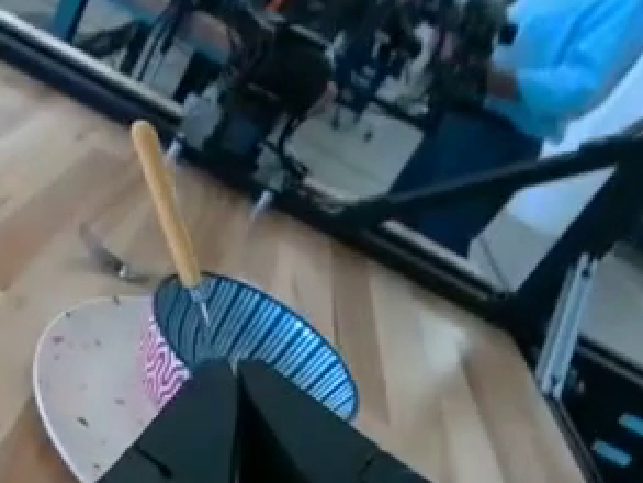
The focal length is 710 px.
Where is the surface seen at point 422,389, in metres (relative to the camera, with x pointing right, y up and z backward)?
(0.076, -0.118, -0.583)

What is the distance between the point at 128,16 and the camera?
5.659 ft

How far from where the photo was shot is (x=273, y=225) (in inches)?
28.31

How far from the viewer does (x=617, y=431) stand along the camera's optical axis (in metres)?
0.838

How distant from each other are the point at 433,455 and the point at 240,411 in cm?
44.3

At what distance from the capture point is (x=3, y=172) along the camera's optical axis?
506 millimetres

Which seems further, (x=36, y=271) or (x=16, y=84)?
(x=16, y=84)

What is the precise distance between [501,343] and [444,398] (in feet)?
0.715

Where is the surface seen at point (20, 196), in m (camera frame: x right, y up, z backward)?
(-0.219, 0.034, -0.491)

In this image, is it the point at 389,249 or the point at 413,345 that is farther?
the point at 389,249

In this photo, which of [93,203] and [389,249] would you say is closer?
[93,203]

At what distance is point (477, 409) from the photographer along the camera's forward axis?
608 mm

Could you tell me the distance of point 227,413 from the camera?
0.082 m

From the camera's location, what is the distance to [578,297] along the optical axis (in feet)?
2.508

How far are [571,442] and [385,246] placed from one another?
0.850 feet

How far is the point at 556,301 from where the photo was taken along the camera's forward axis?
802mm

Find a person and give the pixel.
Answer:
(584,3)

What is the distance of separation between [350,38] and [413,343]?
0.270 metres
